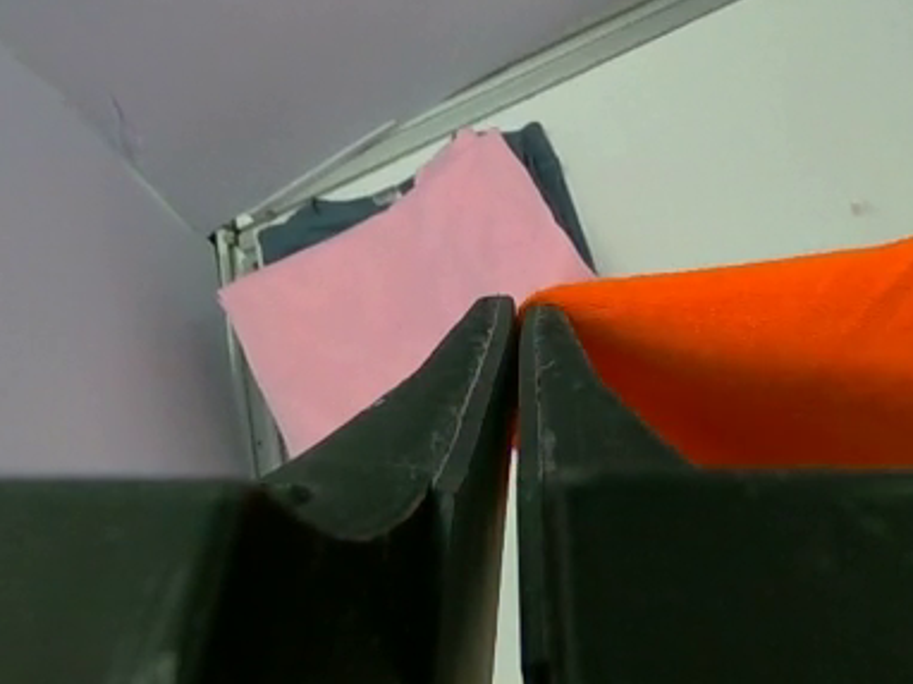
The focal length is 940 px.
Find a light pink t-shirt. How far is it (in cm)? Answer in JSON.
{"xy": [342, 316], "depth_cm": 72.9}
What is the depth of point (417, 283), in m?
0.73
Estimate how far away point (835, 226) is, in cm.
70.3
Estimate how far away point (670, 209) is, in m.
0.76
